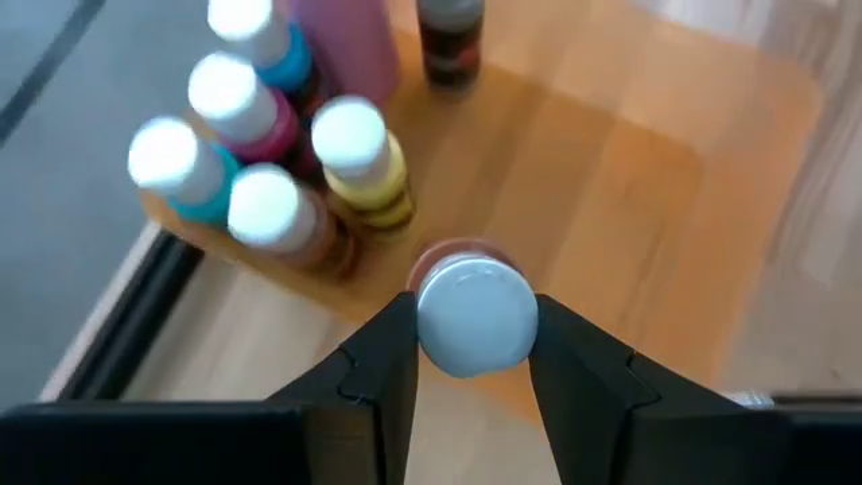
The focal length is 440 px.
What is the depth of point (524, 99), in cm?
26.5
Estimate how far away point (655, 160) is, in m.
0.251
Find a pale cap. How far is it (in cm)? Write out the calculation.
Position in the image: (474, 317)
Edge pixels: (416, 314), (538, 314)
Apparent size = 538 - 416 = 122 px
Real size ≈ 2.7 cm
Depth = focal length · real size / apparent size = 440 · 2.7 / 122 = 9.7 cm
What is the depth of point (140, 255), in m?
0.241
